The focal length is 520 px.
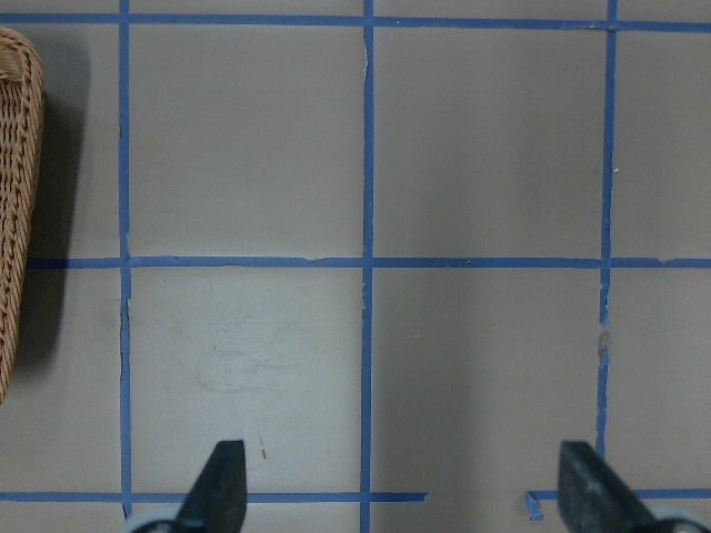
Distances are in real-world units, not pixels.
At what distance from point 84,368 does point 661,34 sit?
0.664m

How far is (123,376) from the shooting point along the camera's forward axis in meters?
0.511

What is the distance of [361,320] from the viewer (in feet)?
1.692

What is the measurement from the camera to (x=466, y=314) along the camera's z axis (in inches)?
20.39

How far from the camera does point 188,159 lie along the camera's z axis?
0.507 meters

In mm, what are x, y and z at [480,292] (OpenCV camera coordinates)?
(123, 24, 518)

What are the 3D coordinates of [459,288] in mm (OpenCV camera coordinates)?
(101, 20, 517)

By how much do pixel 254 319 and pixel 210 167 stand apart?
15.7 cm

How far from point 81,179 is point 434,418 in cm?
42.3

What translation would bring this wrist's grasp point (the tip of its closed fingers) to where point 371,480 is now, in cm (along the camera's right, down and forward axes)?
(0.1, 15.7, 36.0)

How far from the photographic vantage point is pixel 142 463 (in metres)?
0.514

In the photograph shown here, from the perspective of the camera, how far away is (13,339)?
440mm

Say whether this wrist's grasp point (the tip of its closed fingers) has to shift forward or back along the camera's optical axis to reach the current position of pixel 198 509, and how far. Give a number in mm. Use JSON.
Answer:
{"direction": "back", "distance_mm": 48}

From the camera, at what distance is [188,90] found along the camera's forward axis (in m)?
0.504

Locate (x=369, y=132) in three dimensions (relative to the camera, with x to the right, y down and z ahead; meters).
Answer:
(0.011, -0.135, 0.510)

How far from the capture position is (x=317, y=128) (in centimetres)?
50.9

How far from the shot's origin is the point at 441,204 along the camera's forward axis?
0.514 metres

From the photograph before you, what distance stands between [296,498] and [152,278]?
0.263 meters

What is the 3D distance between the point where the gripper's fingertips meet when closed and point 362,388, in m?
0.363

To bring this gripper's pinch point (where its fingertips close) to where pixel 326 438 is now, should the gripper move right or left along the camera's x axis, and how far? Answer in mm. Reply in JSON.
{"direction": "left", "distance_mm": 45}

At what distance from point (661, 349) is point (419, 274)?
0.259 metres

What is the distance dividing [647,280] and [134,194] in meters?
0.519
